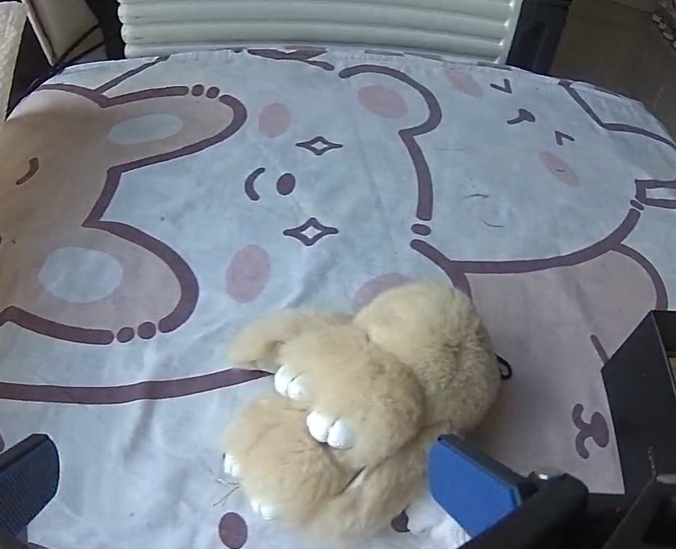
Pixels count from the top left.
Q: The fluffy tan plush bunny at (358, 400) is how far from the worktop at (169, 181)?
[a] 6cm
[b] 16cm
[c] 26cm
[d] 10cm
A: c
Q: I need the depth offset of the worktop at (169, 181) relative to the fluffy tan plush bunny at (358, 400), please.
[a] 10cm
[b] 18cm
A: b
Q: What is the direct line distance between point (258, 366) and point (373, 165)?
[a] 76cm
[b] 143cm
[c] 22cm
[d] 41cm
A: c
Q: What is the direct line distance between point (25, 230) and point (300, 266)?
[a] 38cm
[b] 66cm
[c] 22cm
A: c
Q: Give me the direct distance from point (235, 421) to point (333, 148).
[a] 16cm
[b] 26cm
[c] 10cm
A: b
